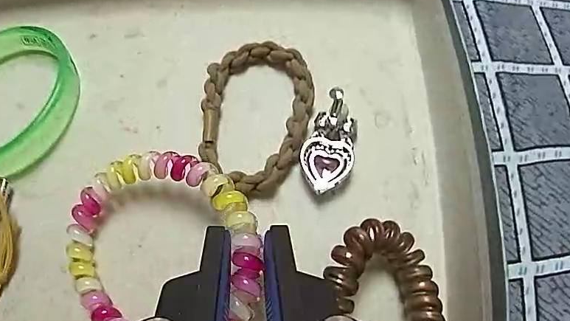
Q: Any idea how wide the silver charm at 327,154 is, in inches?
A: 0.6 inches
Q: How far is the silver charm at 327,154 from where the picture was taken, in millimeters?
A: 152 millimeters
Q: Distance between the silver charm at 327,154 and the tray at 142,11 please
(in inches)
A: 4.4 inches
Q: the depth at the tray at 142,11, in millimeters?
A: 204 millimeters
